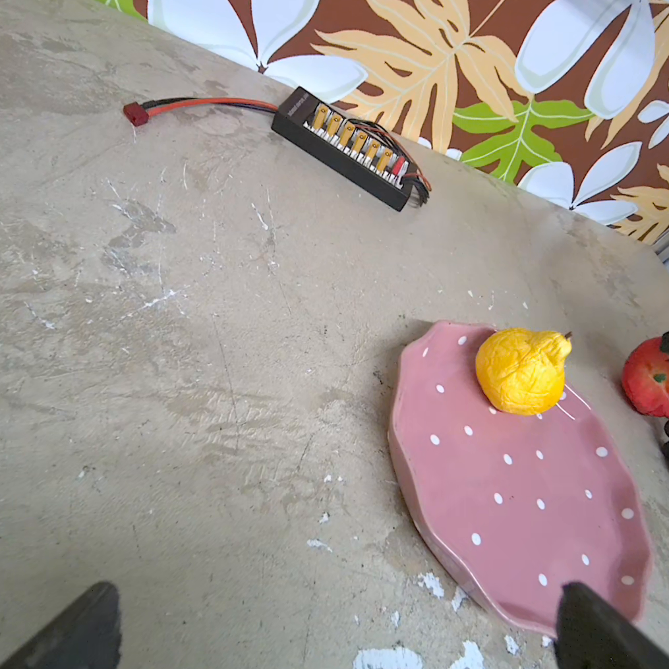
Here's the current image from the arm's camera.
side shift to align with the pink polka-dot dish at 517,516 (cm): right: 10.7
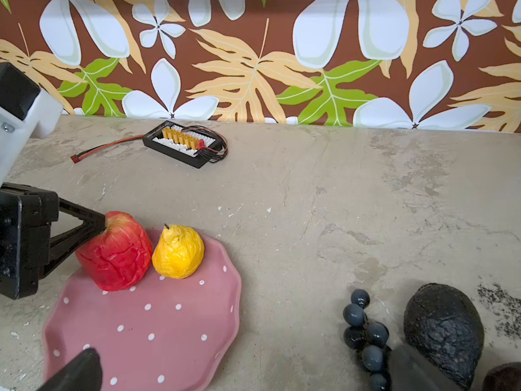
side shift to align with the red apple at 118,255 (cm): left: 12.5
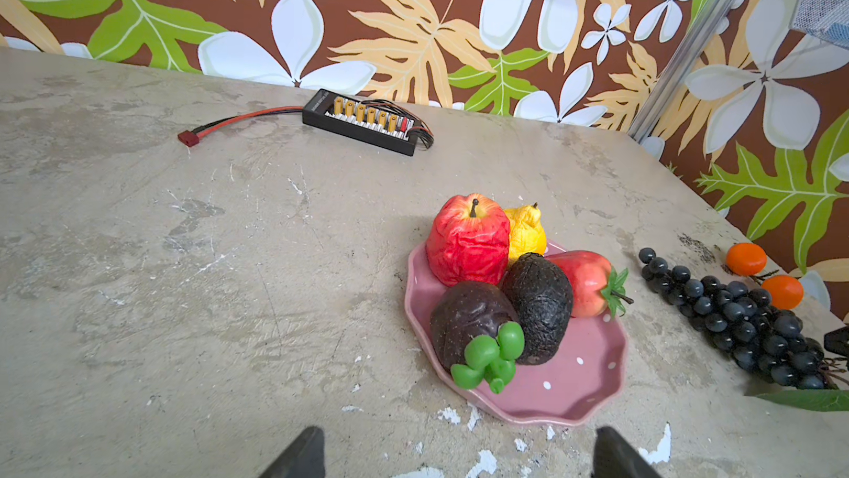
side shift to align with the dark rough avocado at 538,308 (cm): right: 5.7
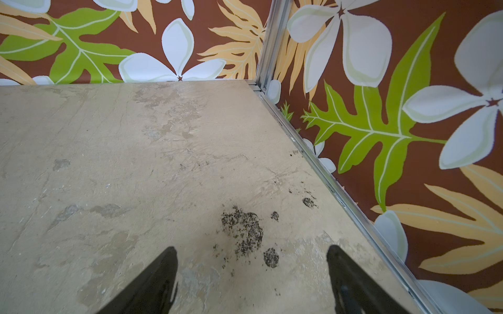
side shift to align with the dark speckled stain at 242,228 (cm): left: 1.1
